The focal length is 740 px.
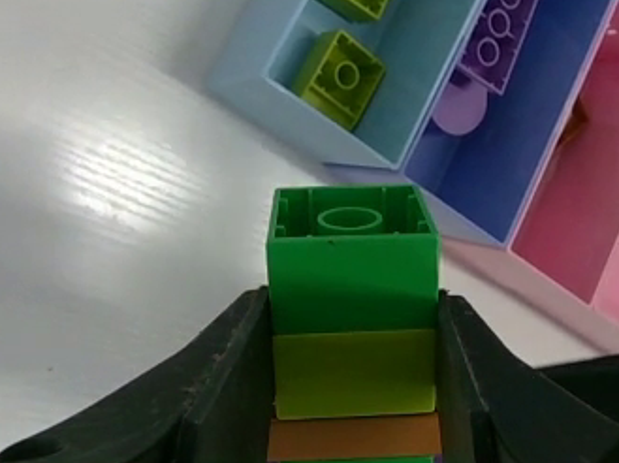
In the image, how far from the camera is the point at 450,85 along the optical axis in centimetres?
36.6

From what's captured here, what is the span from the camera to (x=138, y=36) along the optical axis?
328mm

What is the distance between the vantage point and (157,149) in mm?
337

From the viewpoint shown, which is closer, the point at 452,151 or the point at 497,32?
the point at 497,32

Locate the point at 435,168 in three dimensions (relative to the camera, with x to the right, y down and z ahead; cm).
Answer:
(7.0, -3.5, 40.4)

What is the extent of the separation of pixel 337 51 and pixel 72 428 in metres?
0.292

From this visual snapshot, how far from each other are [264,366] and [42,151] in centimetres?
21.7

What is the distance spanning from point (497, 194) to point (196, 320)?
159mm

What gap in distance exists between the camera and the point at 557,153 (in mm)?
447

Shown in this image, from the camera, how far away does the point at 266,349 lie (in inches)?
5.28

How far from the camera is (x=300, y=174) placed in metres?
0.372

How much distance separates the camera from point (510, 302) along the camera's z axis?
45.0cm

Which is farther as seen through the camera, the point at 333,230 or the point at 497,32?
the point at 497,32

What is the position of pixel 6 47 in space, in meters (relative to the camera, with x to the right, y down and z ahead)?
(-0.120, -0.073, 0.305)

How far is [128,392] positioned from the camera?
0.097 meters

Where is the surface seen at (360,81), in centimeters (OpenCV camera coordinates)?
(2.5, -7.3, 36.0)

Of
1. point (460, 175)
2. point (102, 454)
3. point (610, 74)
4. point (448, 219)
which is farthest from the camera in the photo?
point (610, 74)

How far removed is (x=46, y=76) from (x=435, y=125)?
19.4 cm

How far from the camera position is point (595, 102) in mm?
442

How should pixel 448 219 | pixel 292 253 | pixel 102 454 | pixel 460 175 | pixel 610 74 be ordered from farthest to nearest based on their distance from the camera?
pixel 610 74 → pixel 460 175 → pixel 448 219 → pixel 292 253 → pixel 102 454

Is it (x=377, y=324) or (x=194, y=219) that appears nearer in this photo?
(x=377, y=324)

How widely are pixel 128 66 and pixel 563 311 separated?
278 millimetres

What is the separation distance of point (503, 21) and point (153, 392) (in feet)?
1.009
